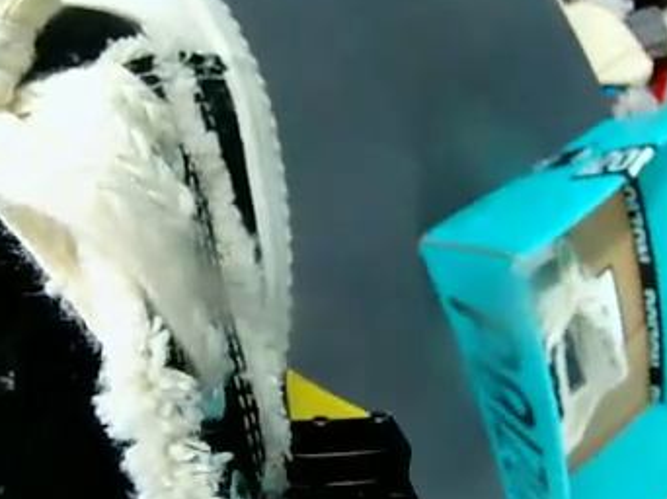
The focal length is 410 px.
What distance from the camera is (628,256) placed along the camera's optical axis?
1.210ft

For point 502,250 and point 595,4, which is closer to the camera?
point 502,250

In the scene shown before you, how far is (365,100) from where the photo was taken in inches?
13.56

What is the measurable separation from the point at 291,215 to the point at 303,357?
0.125 metres

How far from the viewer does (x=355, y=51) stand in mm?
340

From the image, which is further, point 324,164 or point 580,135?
point 580,135

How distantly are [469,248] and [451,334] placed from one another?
0.440 ft

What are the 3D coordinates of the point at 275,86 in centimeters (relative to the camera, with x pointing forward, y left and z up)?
(33.2, 4.7, 13.9)

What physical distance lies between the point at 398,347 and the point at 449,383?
0.227 ft

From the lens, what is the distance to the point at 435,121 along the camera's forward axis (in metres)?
0.355

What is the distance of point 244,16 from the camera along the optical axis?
1.057 ft

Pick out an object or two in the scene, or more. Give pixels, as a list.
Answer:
- shoe [38, 316]
- open shoebox [603, 316]

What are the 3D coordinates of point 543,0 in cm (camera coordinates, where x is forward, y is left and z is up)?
(36.7, -25.2, 27.5)

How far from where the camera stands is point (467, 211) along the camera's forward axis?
1.156 ft

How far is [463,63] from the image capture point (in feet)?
1.167

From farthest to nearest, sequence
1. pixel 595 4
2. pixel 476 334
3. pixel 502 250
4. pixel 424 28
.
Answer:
pixel 595 4, pixel 424 28, pixel 476 334, pixel 502 250

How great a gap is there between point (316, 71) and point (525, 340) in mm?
268

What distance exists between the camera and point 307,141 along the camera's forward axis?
0.340m
